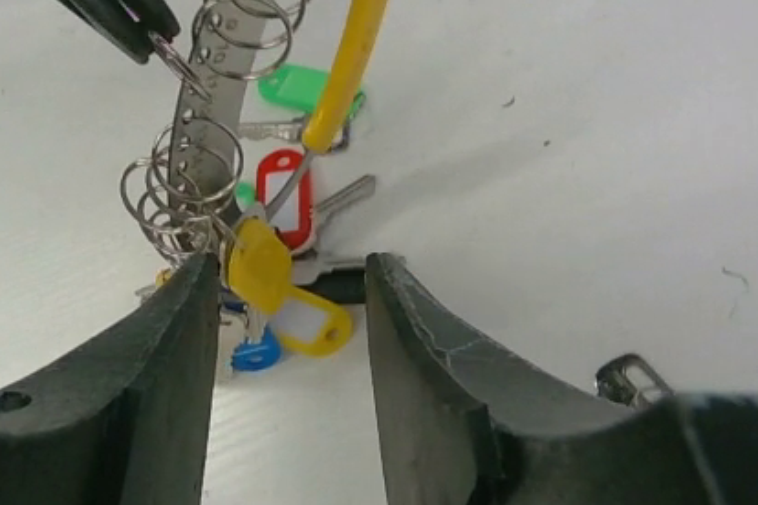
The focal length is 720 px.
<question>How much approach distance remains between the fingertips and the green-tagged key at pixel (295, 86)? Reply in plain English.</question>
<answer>For the fingertips to be even with the green-tagged key at pixel (295, 86), the arm must advance 146 millimeters.</answer>
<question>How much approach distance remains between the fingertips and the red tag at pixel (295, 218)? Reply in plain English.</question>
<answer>For the fingertips to be even with the red tag at pixel (295, 218), the arm must advance 87 millimeters.</answer>
